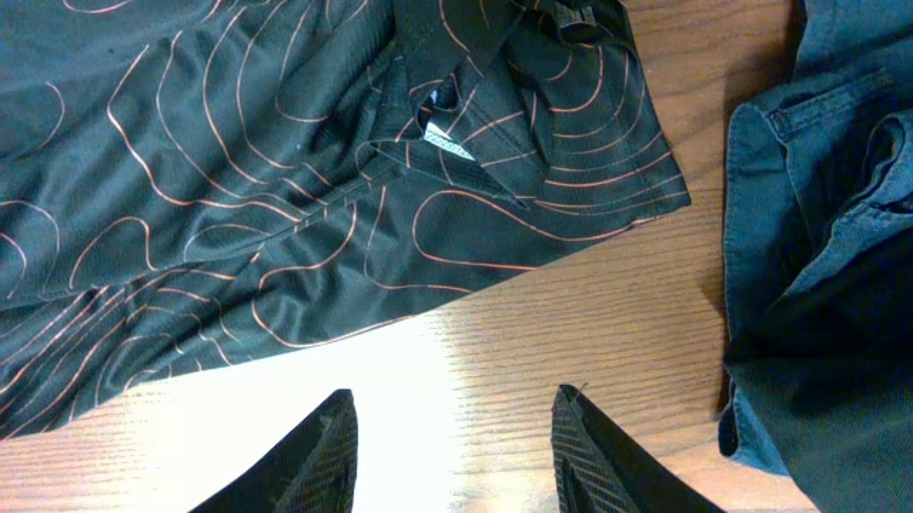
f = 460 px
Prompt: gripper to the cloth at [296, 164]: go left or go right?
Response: left

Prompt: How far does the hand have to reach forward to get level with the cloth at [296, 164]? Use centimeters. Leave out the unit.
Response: 15.1

